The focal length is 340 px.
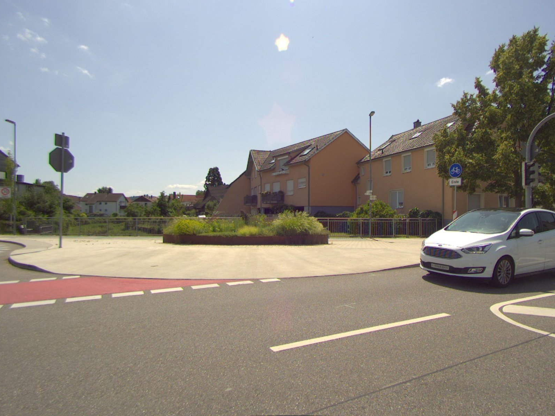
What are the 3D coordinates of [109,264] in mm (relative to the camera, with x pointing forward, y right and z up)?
(8783, -4219, -1359)

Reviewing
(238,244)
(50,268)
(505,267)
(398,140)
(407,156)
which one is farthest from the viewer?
(398,140)

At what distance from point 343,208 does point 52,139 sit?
22.1 m

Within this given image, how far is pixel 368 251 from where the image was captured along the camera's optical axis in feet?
35.7

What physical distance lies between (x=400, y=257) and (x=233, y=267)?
15.8ft

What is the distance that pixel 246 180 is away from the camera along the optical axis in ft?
170

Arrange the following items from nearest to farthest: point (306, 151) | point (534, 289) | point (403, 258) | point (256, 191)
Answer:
1. point (534, 289)
2. point (403, 258)
3. point (306, 151)
4. point (256, 191)

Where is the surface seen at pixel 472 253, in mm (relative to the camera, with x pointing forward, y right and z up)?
(6966, 4098, -907)

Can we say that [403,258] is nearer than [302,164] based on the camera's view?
Yes

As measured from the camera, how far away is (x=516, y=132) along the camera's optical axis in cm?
1691

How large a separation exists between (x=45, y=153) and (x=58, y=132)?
969 mm

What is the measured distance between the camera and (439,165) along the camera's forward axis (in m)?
19.0

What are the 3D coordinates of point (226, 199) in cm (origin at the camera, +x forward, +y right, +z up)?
(5125, -758, 128)

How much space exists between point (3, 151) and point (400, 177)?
3907 cm

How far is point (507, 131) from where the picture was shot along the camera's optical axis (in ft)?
54.2

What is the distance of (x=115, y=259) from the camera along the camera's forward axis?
9428 millimetres

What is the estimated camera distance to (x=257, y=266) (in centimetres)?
859

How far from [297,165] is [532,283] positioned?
30.0m

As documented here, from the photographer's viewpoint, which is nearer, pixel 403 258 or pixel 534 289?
pixel 534 289

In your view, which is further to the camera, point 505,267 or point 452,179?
point 452,179

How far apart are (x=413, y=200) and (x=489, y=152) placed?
31.3 ft

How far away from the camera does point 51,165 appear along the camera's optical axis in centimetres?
1333

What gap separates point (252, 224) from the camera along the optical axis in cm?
1421
